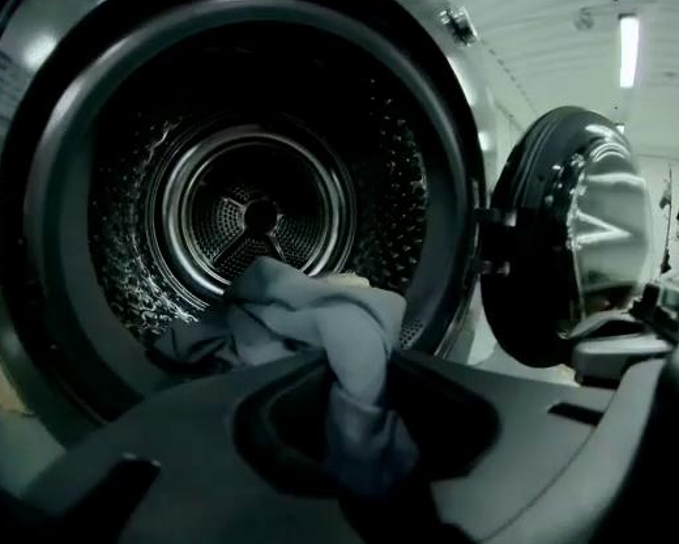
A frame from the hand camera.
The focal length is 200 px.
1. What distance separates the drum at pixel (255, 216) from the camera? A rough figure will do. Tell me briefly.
In this image, the depth of the drum at pixel (255, 216) is roughly 52 centimeters.
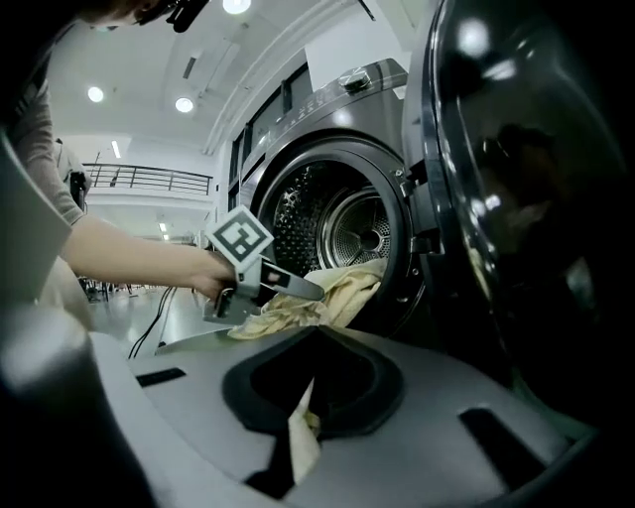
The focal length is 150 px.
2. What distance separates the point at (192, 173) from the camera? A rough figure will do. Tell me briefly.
In this image, the depth of the point at (192, 173) is roughly 368 centimeters.
